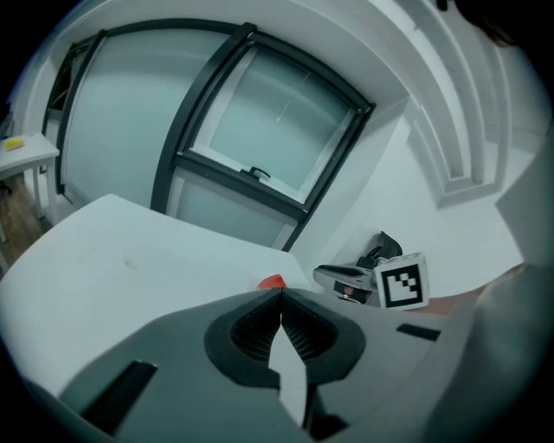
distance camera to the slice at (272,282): 30.9 cm.
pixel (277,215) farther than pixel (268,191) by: 12.3 cm.
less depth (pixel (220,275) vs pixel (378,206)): Pixel (220,275).
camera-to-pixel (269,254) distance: 50.5 cm.
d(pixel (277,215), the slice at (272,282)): 56.5 cm.
